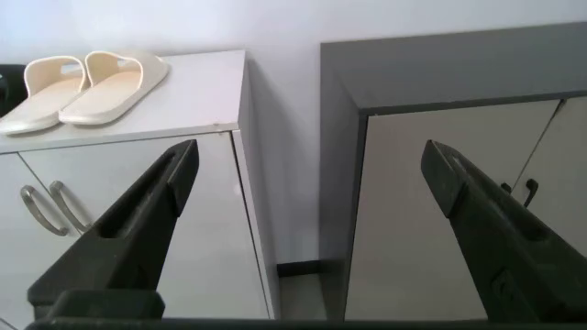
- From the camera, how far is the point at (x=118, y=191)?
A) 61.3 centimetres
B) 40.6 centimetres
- B)
